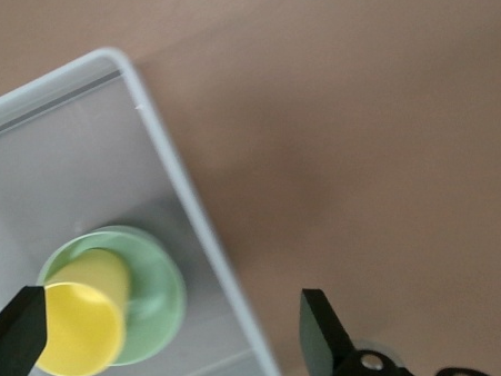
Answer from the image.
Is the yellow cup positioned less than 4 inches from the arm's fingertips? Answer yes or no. No.
